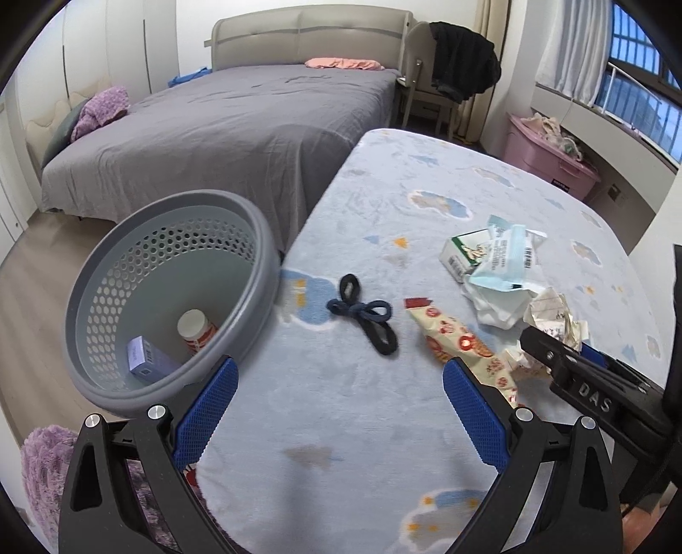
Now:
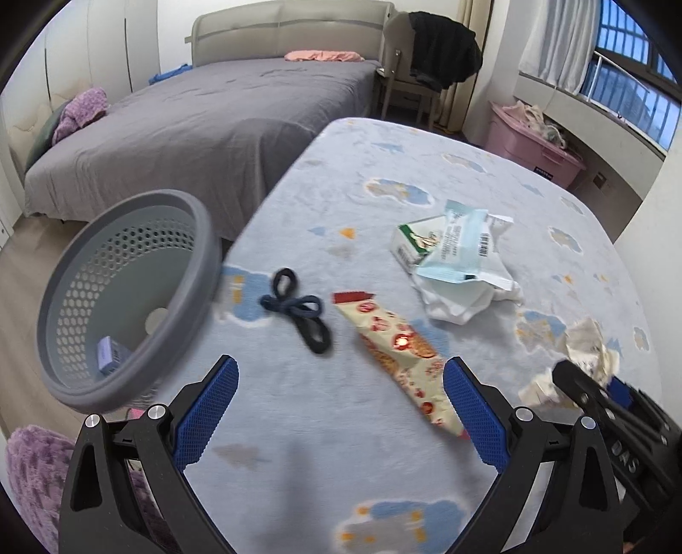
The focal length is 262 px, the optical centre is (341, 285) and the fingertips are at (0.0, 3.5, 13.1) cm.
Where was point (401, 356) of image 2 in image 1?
[465, 356]
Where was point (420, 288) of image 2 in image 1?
[471, 296]
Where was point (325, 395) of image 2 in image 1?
[393, 394]
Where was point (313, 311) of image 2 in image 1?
[381, 315]
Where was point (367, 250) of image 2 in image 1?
[420, 259]
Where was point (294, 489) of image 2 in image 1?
[366, 485]
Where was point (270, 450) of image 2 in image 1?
[342, 449]
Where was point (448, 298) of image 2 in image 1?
[497, 305]
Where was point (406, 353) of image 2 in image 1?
[470, 352]
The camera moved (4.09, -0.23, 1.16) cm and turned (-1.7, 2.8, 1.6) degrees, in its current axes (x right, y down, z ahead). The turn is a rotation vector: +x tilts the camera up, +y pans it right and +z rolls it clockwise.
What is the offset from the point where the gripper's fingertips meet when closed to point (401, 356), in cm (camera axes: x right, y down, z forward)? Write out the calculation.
Match in image 1: (465, 356)
Lens distortion: too large to triangulate
Depth ≈ 15.4 cm
Right of the camera ≈ 3.6 cm
Down from the camera ≈ 4.4 cm
Offset = (right, down, depth) − fingertips = (3.6, 4.4, 15.4) − (0.0, 3.5, 13.1) = (3.6, 0.9, 2.3) cm
Between the fingers? no
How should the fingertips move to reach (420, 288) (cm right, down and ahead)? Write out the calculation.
Match in image 1: (471, 296)
Lens distortion: too large to triangulate
Depth ≈ 20.3 cm
Right of the camera ≈ 6.3 cm
Down from the camera ≈ 0.3 cm
Offset = (right, down, depth) − fingertips = (6.3, 0.3, 20.3) − (0.0, 3.5, 13.1) = (6.3, -3.2, 7.2) cm
Between the fingers? no
